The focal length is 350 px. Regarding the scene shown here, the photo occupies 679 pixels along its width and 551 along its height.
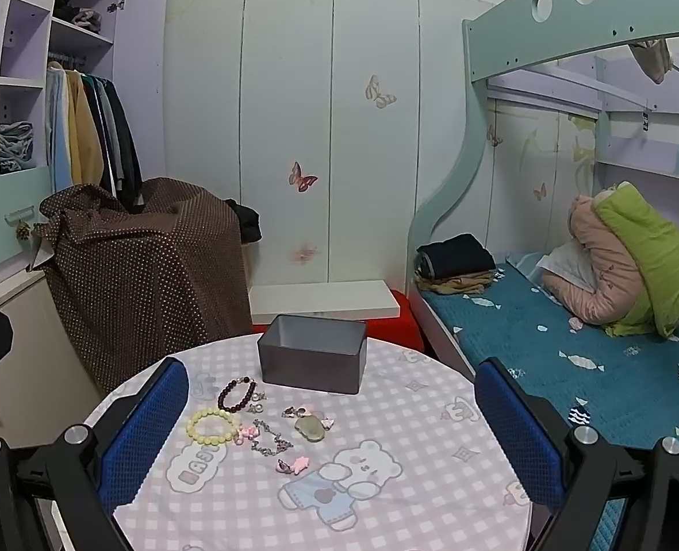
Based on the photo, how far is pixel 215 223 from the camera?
1.055m

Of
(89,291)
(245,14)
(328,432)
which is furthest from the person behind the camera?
(245,14)

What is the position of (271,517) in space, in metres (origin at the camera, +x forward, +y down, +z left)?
(0.286, 0.240, 0.065)

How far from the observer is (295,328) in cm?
56.1

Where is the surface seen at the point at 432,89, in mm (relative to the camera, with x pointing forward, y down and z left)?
(1407, -835, -426)

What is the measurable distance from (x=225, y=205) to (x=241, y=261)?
205 millimetres

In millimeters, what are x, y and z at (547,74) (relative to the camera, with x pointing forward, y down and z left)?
(1039, -767, -813)

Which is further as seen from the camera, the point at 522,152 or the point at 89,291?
the point at 522,152

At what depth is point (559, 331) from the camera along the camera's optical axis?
3.629 ft

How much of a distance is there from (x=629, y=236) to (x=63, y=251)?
73.76 inches

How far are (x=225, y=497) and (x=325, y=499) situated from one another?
0.341ft

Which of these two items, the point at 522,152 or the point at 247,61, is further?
the point at 522,152

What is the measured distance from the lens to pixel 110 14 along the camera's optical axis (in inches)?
40.09

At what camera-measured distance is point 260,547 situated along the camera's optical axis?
0.251 meters

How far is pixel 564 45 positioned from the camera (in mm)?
708

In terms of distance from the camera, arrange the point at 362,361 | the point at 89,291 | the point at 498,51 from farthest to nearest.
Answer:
1. the point at 498,51
2. the point at 89,291
3. the point at 362,361

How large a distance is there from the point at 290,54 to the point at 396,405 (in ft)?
4.718

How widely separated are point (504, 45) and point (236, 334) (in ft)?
4.777

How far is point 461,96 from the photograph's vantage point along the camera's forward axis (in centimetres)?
142.5

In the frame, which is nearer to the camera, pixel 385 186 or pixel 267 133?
pixel 267 133

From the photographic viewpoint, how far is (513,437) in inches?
3.14

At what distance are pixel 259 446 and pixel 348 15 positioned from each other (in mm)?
1611

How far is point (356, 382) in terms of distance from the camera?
46.8 cm
